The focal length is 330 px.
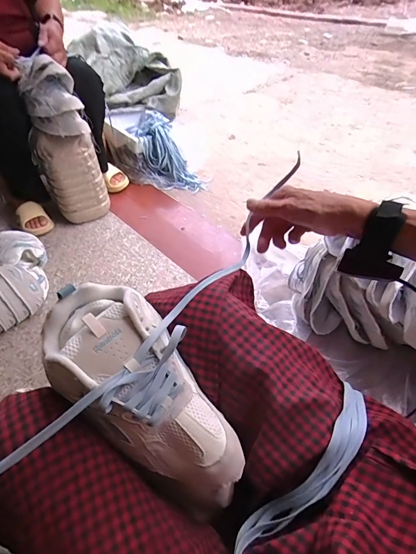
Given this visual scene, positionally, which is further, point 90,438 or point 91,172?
point 91,172

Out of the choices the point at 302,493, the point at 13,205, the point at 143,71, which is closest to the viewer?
the point at 302,493

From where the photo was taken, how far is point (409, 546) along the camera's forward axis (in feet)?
0.760

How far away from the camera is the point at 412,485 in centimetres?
26.3

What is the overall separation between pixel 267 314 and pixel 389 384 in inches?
12.47

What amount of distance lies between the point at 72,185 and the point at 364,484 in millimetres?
1102

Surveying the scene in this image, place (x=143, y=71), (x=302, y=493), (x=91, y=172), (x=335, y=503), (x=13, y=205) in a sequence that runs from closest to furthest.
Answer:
(x=335, y=503) < (x=302, y=493) < (x=91, y=172) < (x=13, y=205) < (x=143, y=71)

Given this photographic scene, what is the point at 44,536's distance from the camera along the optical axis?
243 millimetres

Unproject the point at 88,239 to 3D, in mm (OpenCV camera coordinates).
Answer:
(-414, -128, 1146)

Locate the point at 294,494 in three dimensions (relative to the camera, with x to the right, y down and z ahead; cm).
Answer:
(8.1, 20.5, 29.4)

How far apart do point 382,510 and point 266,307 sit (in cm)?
63.3

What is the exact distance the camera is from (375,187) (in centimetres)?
149.9

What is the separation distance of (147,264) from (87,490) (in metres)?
0.835

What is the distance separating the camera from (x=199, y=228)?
115.0 cm

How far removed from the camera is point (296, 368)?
0.348m

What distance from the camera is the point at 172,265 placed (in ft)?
3.448

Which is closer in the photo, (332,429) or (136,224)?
(332,429)

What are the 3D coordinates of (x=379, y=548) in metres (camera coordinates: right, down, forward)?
(0.127, 0.202, 0.230)

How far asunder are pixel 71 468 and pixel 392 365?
2.386 ft

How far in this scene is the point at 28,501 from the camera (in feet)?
0.825

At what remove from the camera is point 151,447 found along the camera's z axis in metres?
0.295

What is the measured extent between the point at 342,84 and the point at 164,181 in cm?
159.3

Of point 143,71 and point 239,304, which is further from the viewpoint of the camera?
point 143,71
